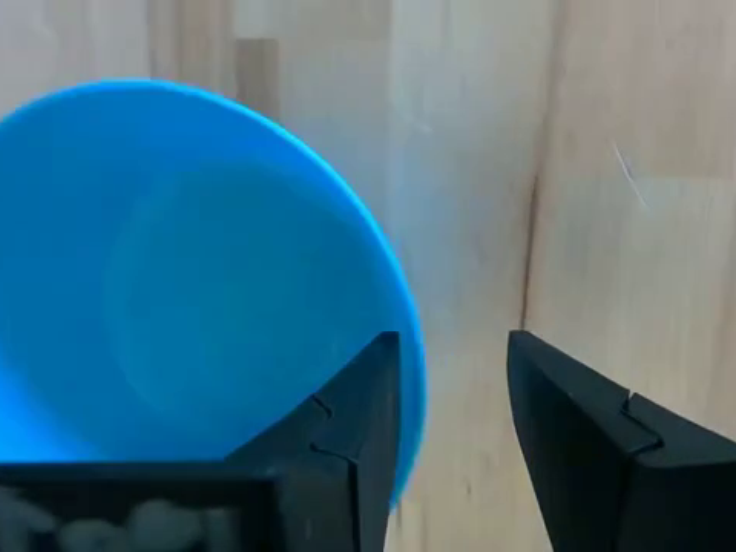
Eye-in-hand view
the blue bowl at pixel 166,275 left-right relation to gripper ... left
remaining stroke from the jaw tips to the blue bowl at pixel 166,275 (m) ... 0.043
